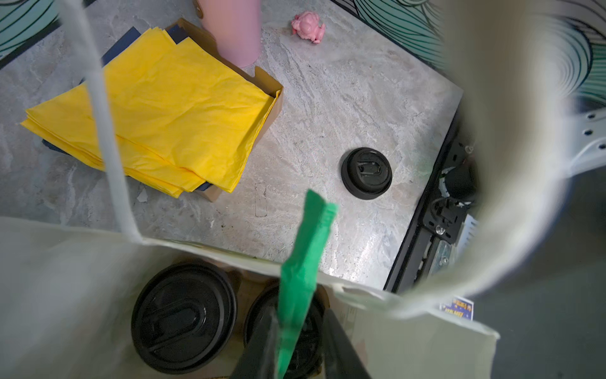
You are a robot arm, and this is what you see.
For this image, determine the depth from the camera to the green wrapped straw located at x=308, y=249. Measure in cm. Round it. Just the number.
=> 6
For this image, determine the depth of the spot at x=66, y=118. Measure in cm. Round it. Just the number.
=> 25
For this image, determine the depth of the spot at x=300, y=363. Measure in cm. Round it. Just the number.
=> 21
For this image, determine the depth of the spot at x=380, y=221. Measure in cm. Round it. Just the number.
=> 38
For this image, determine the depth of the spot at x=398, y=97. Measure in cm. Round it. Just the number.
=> 45
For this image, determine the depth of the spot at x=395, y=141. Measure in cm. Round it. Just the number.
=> 42
